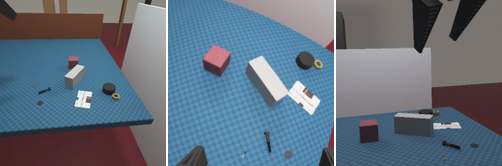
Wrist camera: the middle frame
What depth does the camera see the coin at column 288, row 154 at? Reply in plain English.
The camera sees the coin at column 288, row 154 at a depth of 355 millimetres.
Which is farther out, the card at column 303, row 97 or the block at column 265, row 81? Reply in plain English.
Looking at the card at column 303, row 97 and the block at column 265, row 81, the one further back is the card.
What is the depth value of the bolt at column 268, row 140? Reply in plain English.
The bolt at column 268, row 140 has a depth from the camera of 353 millimetres.
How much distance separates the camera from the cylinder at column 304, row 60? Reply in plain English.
Along the camera's viewing axis, the cylinder at column 304, row 60 is 445 millimetres out.
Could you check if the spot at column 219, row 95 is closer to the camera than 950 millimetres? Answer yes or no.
Yes.
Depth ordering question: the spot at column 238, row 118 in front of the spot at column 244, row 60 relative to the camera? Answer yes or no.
Yes.
